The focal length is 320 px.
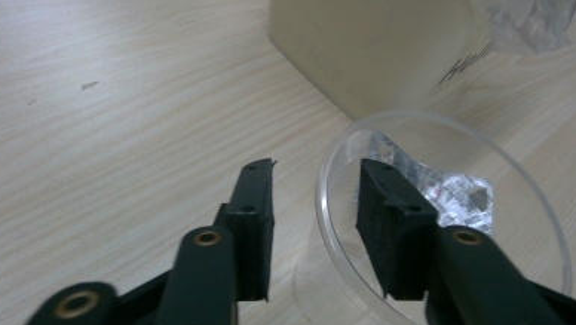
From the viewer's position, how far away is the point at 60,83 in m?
0.208

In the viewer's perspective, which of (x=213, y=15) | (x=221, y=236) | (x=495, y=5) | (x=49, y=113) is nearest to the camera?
(x=221, y=236)

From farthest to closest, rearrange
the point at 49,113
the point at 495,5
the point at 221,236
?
the point at 49,113, the point at 495,5, the point at 221,236

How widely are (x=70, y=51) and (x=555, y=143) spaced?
374 mm

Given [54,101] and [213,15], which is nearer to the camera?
[54,101]

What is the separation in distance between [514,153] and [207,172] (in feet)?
0.743

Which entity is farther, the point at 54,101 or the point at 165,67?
the point at 165,67

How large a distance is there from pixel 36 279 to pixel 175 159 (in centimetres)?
8.6

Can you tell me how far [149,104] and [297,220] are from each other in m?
0.122

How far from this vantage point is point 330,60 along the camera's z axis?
8.51 inches

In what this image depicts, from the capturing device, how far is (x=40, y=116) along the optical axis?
0.631 feet

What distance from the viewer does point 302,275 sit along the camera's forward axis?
0.167m

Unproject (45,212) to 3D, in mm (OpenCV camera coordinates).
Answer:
(-123, 26, 163)

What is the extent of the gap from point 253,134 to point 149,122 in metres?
0.065

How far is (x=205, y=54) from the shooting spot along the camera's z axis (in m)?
0.244

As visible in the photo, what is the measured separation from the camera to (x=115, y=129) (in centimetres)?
19.6

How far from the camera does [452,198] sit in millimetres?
193

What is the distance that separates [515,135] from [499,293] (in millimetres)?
250

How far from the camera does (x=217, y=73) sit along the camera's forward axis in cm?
23.5

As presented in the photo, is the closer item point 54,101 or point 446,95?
point 54,101

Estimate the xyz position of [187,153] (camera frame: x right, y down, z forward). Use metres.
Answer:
(-0.060, -0.005, 0.195)

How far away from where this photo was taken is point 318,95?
239 millimetres

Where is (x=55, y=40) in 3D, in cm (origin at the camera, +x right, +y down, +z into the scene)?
(-16.3, -8.6, 22.7)
